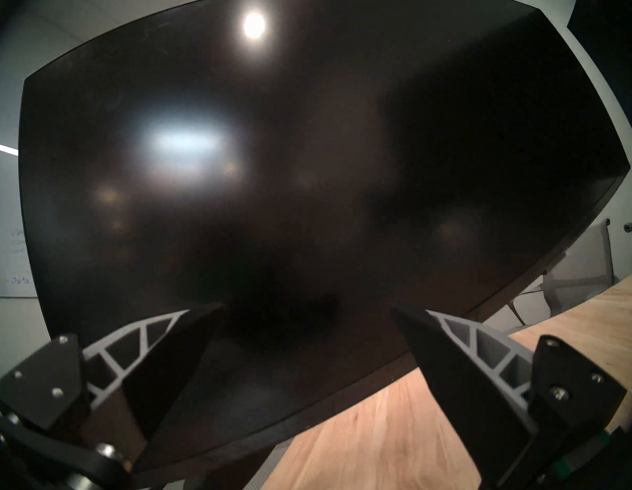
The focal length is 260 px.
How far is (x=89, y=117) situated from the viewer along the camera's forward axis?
6.05 inches

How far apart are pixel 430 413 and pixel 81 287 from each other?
1.621 ft

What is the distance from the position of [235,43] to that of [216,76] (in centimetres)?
3.9

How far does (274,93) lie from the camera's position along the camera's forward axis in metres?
0.18

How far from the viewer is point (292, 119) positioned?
17.6 centimetres

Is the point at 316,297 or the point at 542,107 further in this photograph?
the point at 542,107

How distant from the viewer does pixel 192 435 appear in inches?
5.48

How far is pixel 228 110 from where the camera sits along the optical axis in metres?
0.17

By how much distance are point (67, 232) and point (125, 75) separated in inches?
5.09

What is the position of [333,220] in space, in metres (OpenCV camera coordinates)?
(0.012, -0.016, 0.170)

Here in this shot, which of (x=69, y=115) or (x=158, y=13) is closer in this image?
(x=69, y=115)

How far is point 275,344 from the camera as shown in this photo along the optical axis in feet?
0.51

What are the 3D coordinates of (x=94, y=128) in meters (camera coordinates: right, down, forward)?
(-0.163, -0.085, 0.153)

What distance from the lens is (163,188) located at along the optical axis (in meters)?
0.15

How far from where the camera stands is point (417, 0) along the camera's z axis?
232 mm

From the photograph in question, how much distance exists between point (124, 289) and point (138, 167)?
8.0 cm

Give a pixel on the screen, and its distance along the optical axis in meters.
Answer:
(303, 161), 0.172 meters

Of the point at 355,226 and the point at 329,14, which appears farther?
the point at 329,14
